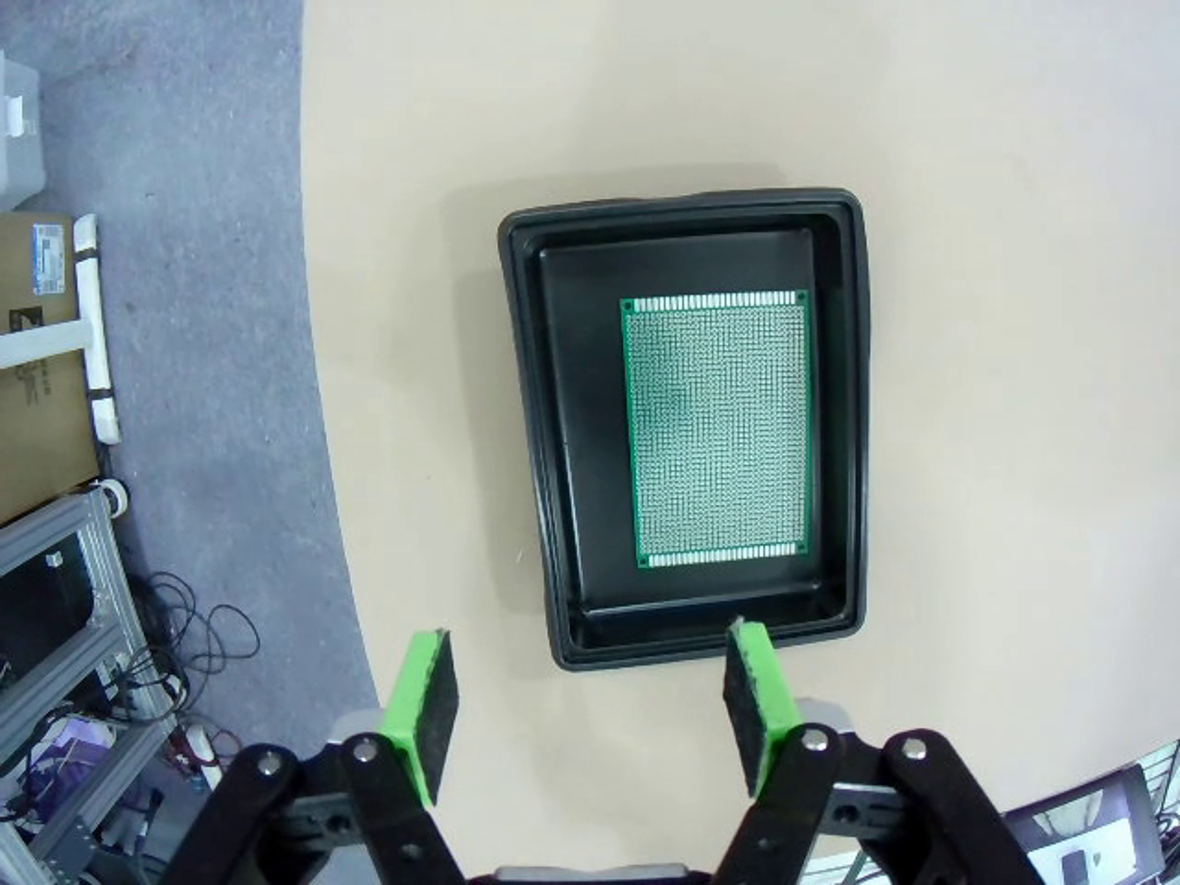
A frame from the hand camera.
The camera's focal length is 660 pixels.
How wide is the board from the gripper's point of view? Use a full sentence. The span of the board from edge to edge is 0.079 m.
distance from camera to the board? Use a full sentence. The range from the camera to the board is 0.281 m.
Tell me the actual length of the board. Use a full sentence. Taking its longest dimension, the board measures about 0.120 m.
